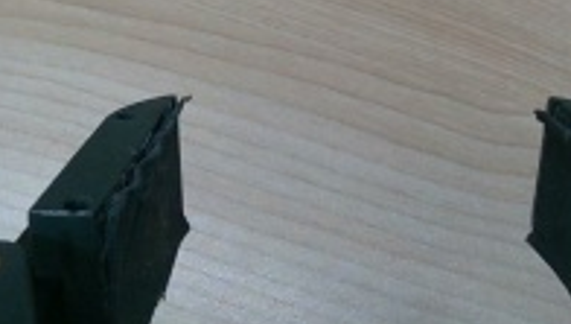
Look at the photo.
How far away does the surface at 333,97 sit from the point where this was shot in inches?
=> 7.0 in.
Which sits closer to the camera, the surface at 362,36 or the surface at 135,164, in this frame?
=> The surface at 135,164.
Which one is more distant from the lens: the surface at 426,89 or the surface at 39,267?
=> The surface at 426,89.
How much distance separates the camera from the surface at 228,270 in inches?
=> 6.2 in.
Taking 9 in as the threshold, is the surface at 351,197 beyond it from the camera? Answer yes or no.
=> No.
